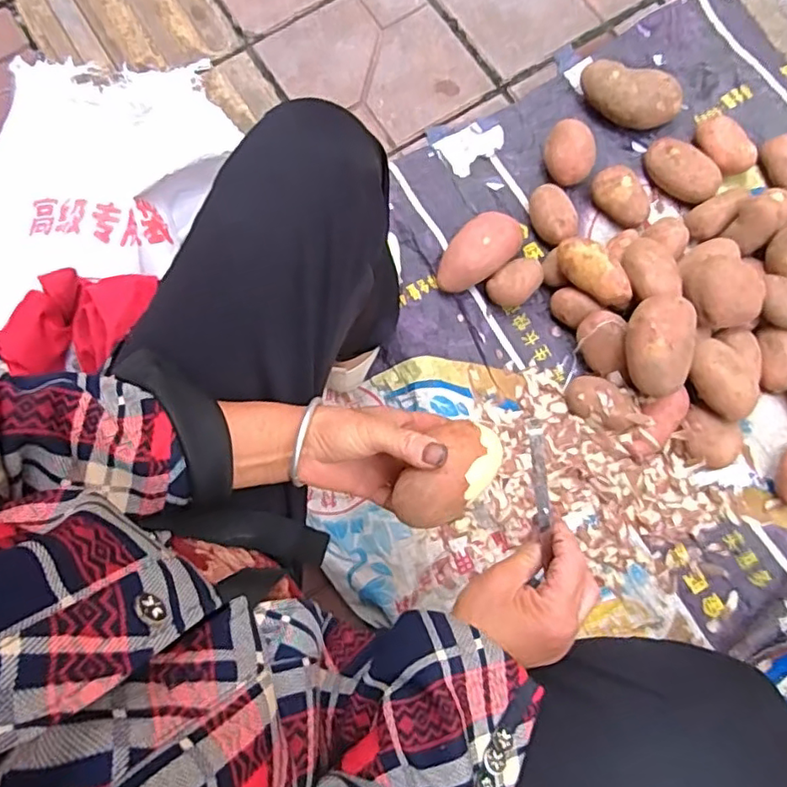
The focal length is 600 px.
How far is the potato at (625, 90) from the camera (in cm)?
90.4
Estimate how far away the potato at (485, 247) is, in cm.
86.5
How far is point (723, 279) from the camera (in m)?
0.752
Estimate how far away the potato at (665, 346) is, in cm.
75.8
